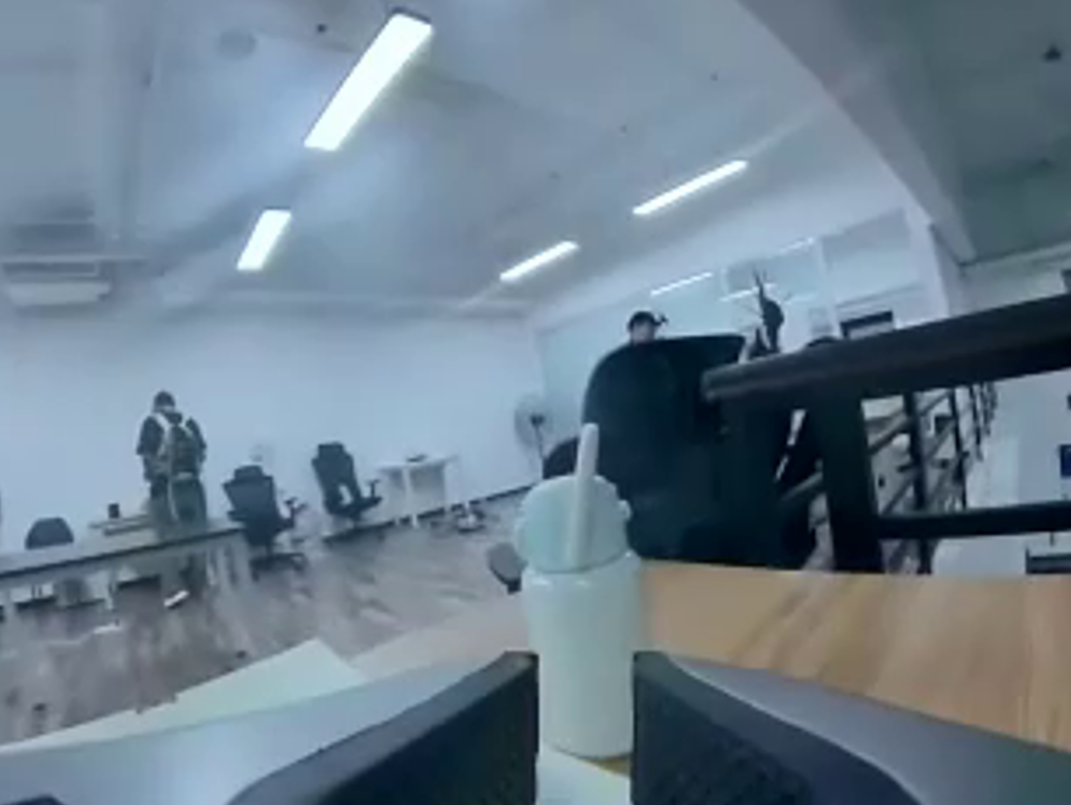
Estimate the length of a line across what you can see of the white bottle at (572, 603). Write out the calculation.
True size ≈ 7.5 cm
Edges: (524, 607), (642, 598)
Size in the image = √((642 - 524)² + (607 - 598)²) = 118 px
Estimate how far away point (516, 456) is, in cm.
614.7
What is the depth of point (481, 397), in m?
6.102
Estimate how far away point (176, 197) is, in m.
3.350
